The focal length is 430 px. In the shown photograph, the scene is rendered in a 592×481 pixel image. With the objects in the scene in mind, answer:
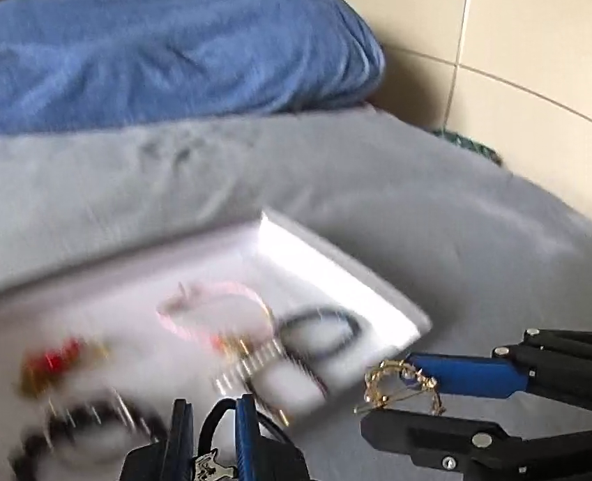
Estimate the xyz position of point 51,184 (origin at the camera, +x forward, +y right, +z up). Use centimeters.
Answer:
(49.0, -30.9, 8.3)

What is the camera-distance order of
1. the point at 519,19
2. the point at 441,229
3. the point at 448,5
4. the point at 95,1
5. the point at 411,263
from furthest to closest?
the point at 448,5
the point at 519,19
the point at 95,1
the point at 441,229
the point at 411,263

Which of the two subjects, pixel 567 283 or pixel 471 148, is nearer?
pixel 567 283

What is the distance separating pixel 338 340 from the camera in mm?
304

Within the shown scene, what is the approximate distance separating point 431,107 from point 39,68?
1378 millimetres

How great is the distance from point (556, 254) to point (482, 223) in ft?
0.390

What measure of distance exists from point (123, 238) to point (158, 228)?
0.040m

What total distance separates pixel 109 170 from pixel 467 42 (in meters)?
1.393

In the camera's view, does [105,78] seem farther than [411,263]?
Yes

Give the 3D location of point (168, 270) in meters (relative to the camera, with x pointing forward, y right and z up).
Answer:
(0.345, -0.105, -0.024)

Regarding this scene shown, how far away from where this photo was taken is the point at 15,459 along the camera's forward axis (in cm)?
16.3

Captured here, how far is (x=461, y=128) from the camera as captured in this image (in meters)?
1.507

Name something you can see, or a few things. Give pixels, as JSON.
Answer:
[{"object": "black bead bracelet", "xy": [77, 461]}]

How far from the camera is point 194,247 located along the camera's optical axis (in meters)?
0.357

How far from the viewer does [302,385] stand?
0.263 meters

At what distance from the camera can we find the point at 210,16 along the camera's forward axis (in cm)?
96.0

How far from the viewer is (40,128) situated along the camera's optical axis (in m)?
0.738

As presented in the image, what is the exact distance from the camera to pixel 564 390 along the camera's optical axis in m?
0.157
